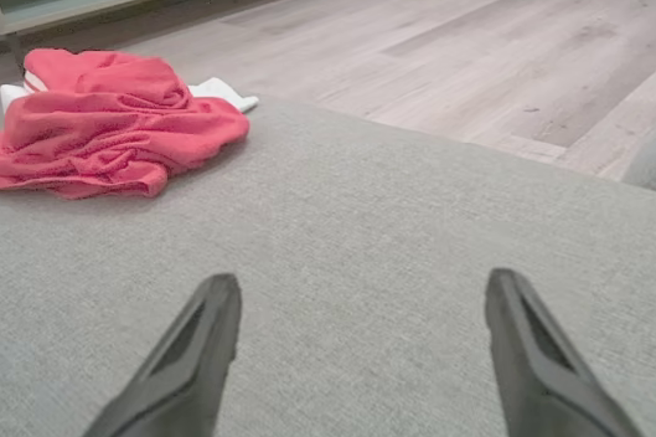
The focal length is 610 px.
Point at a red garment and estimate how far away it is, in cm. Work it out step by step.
Position in the image: (107, 132)
Edge pixels: (4, 122), (247, 130)
Apparent size = sqrt((247 - 4)^2 + (130 - 122)^2) = 243 px
Real size ≈ 15.8 cm
Depth = focal length * real size / apparent size = 610 * 15.8 / 243 = 39.7 cm
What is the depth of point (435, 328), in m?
0.266
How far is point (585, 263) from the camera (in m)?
0.299
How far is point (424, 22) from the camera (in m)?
2.057
